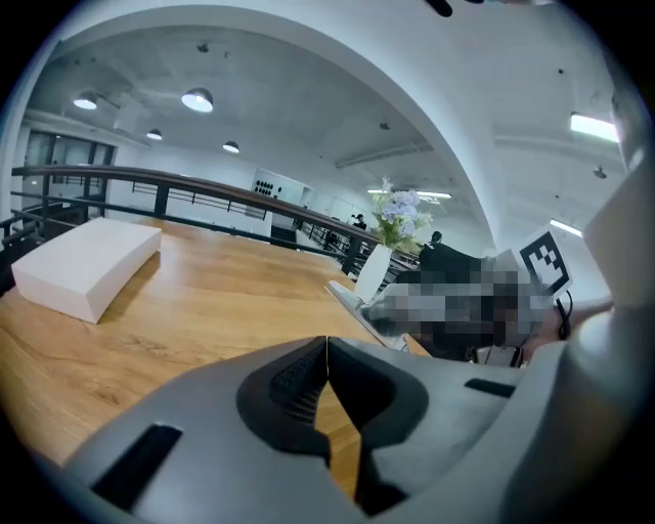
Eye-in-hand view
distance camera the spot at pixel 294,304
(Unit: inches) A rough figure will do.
~15in

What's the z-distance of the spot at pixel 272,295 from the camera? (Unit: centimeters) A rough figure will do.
~38cm

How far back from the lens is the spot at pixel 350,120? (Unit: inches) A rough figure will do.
~112in

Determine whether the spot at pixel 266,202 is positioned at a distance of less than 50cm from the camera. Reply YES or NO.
NO

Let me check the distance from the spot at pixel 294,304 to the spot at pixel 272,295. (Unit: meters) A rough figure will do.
~0.06m

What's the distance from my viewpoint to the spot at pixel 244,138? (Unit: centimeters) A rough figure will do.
~429cm

